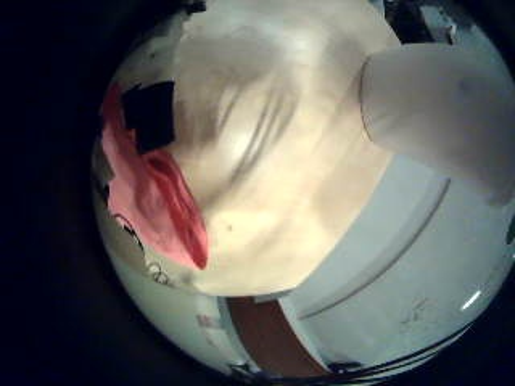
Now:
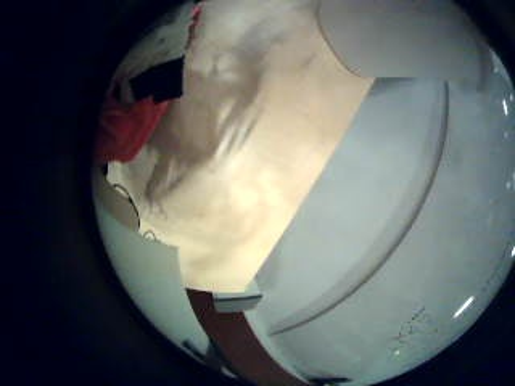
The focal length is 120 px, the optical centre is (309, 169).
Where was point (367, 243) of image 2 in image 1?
[387, 241]
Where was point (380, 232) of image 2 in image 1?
[398, 233]
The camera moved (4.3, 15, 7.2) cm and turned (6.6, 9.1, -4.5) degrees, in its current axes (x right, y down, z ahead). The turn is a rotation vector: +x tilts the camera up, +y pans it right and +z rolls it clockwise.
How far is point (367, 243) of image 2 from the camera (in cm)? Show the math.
Same point in image 1: (387, 241)
Lens distortion: too large to triangulate
Depth by eye ≈ 46.6 cm
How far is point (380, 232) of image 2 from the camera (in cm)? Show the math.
Same point in image 1: (398, 233)
Lens distortion: too large to triangulate
Depth by eye ≈ 45.0 cm
